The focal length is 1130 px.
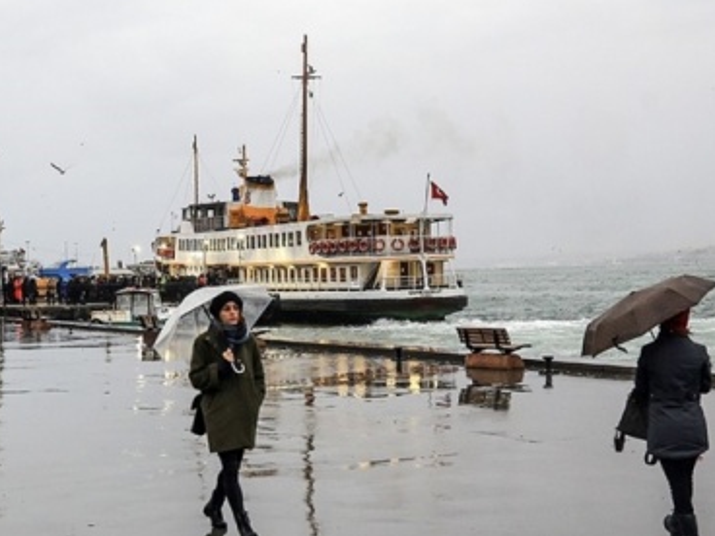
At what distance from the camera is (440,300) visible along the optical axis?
5386cm

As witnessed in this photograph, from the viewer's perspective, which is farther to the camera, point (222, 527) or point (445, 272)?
point (445, 272)

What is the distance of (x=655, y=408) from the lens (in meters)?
7.40

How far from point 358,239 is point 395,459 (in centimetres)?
4298

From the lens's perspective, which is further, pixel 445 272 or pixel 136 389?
pixel 445 272

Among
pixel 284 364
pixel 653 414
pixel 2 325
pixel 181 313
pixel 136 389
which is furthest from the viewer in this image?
pixel 2 325

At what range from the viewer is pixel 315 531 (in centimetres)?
819

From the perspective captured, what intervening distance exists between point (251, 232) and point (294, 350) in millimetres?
36454

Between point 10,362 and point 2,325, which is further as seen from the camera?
point 2,325

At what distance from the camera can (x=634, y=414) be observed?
25.2 ft

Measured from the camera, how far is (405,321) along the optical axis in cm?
5744

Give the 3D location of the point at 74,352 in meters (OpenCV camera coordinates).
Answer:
(-6.95, 2.08, 27.64)

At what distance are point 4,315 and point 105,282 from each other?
11.6 meters

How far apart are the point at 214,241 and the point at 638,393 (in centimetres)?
6015

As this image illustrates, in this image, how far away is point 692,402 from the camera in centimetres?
736

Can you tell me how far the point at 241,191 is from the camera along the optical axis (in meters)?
71.7

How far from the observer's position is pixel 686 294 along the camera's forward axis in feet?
24.4

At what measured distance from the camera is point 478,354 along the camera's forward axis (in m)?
19.7

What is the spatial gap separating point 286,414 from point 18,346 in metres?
17.3

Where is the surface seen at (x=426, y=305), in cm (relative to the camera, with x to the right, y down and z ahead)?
(328, 181, 5372)

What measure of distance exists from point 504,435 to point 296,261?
45088mm

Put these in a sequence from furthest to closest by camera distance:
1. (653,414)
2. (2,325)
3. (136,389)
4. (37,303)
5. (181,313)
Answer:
(37,303) → (2,325) → (136,389) → (181,313) → (653,414)

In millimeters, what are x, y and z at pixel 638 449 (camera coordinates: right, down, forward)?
(2905, 1881, 11663)
